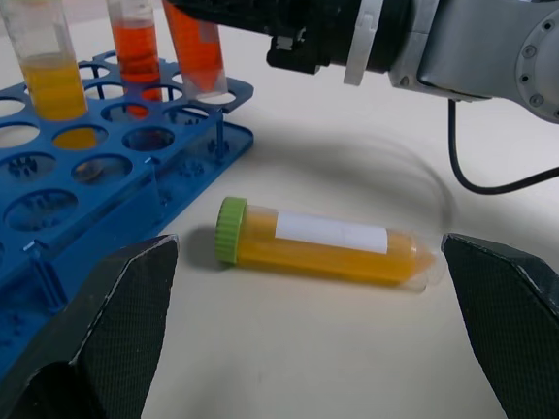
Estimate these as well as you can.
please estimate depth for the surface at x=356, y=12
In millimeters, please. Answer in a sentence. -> The depth is 190mm.
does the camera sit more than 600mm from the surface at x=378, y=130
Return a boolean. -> false
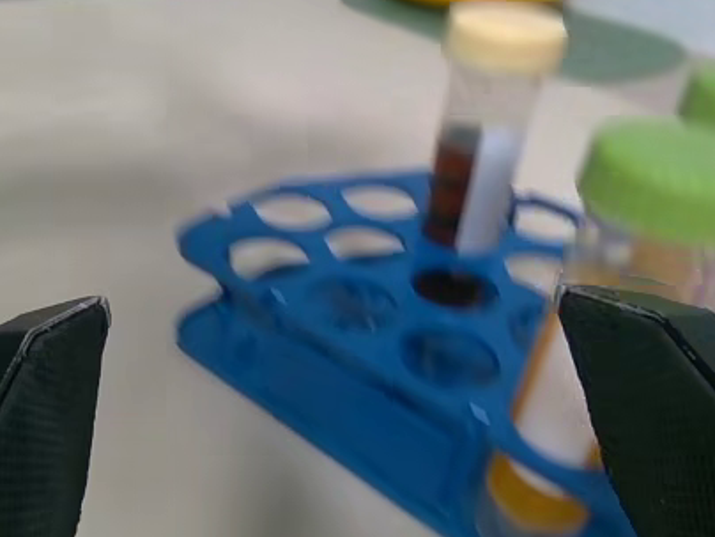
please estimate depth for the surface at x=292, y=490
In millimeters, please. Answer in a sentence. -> The depth is 205mm.
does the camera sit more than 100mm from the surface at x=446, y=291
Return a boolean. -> true
